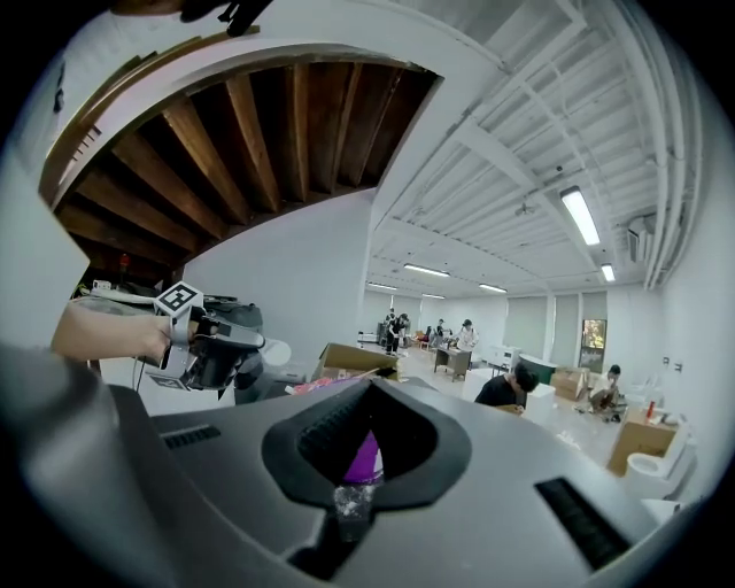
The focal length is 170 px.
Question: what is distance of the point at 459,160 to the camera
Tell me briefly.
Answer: 1.25 m or so.

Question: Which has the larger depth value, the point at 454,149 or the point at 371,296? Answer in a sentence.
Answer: I'd go with the point at 371,296.

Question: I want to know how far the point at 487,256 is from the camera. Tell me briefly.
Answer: 3.10 m from the camera.

